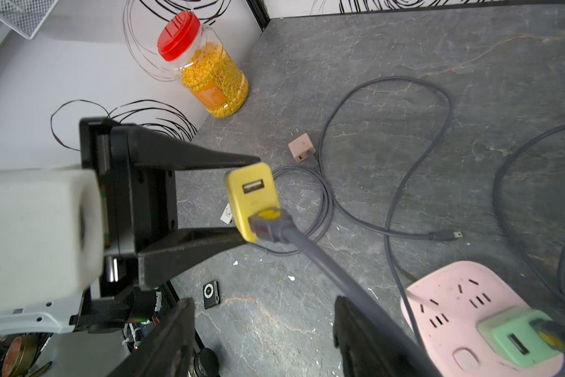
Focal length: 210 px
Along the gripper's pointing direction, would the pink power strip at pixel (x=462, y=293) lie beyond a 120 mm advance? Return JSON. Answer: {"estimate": false}
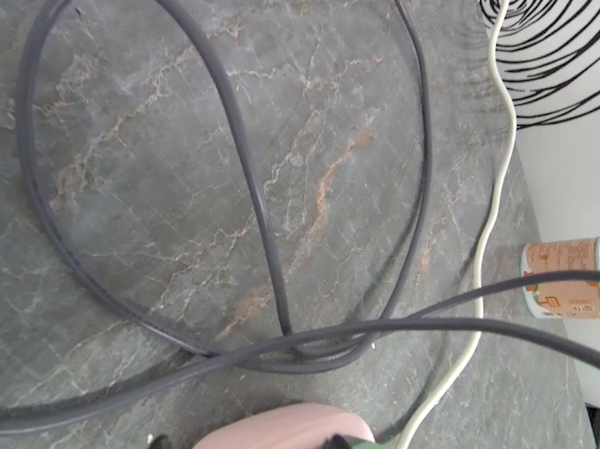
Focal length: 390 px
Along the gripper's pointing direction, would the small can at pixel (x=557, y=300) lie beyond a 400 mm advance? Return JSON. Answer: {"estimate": false}
